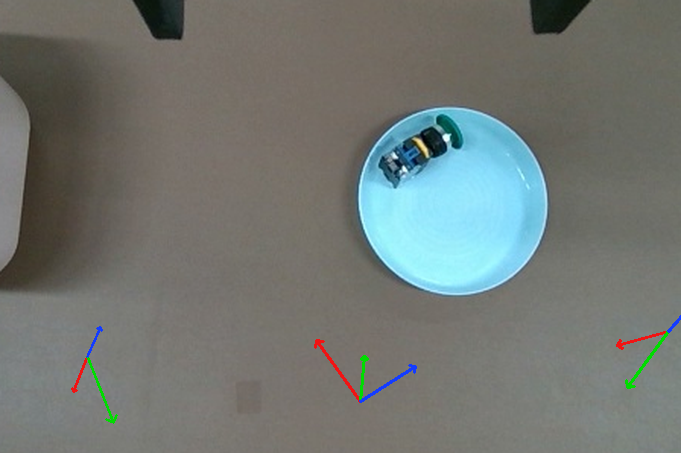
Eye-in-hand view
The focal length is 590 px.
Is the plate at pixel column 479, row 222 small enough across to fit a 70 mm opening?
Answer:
No.
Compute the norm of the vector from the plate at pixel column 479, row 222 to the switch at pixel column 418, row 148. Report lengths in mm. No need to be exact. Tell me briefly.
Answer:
About 101 mm, straight-line.
